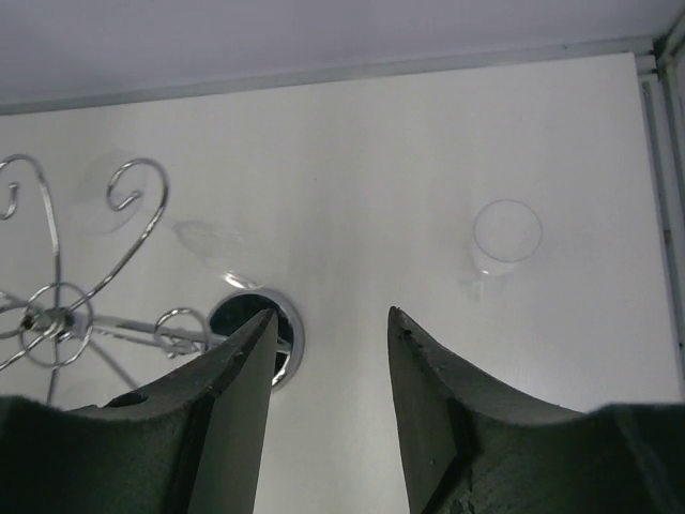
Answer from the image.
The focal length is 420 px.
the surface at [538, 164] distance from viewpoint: 0.56 m
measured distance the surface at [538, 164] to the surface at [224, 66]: 0.50 m
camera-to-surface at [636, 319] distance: 0.49 m
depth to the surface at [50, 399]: 0.62 m
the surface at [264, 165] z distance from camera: 0.65 m
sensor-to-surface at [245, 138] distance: 0.67 m
